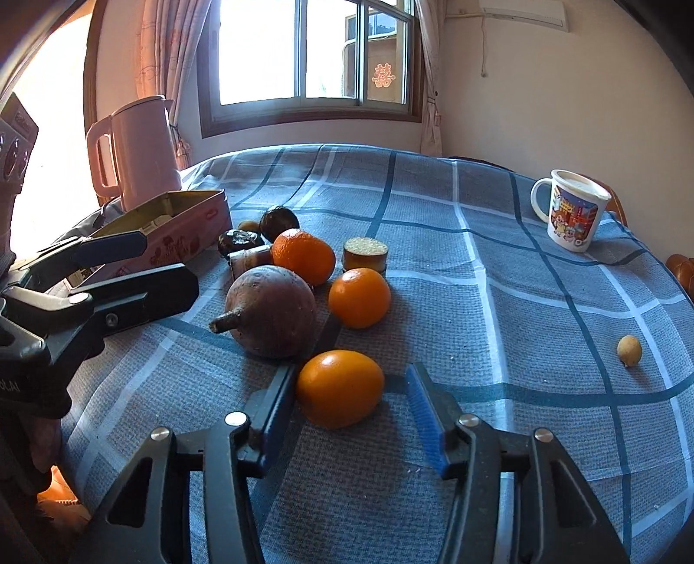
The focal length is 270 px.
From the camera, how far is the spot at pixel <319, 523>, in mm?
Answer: 80
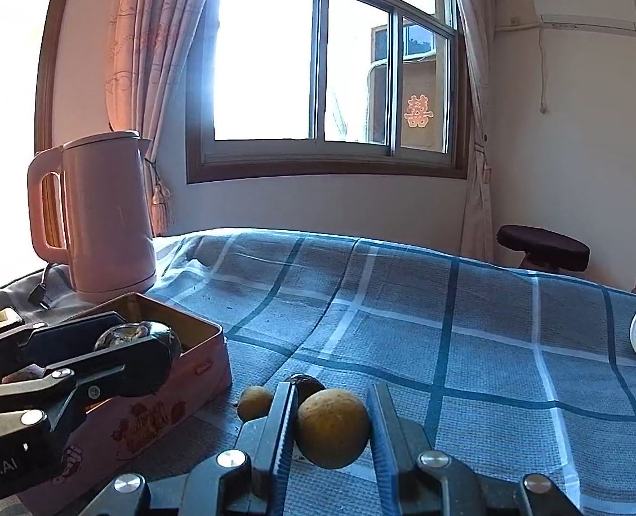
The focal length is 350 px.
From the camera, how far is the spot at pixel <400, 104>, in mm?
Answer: 1788
